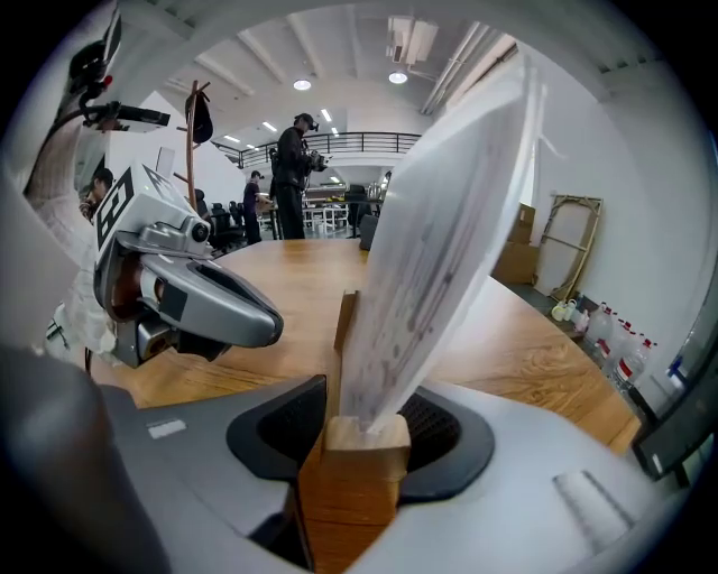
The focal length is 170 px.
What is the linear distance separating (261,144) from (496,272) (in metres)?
7.880

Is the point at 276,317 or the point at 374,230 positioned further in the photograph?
the point at 374,230

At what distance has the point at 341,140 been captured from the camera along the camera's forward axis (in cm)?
448.6

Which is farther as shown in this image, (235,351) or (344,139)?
(344,139)

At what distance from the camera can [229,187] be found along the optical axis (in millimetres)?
3458

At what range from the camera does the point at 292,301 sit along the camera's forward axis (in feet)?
0.958

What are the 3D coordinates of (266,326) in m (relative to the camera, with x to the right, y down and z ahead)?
(-0.061, 0.024, 0.104)

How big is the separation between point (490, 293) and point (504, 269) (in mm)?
1963

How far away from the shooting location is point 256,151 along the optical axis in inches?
184.02

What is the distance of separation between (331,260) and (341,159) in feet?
19.630

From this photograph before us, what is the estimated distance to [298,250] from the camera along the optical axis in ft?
2.224

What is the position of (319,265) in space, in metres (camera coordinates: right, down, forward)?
(-0.116, -0.077, 0.488)

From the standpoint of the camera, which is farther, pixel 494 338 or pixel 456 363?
pixel 494 338

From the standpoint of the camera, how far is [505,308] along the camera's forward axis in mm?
273

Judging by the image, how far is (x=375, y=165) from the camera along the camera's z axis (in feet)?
15.599

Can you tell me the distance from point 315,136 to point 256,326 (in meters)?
7.010

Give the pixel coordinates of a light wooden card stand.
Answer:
[361,436]

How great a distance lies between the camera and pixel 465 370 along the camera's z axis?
159 mm
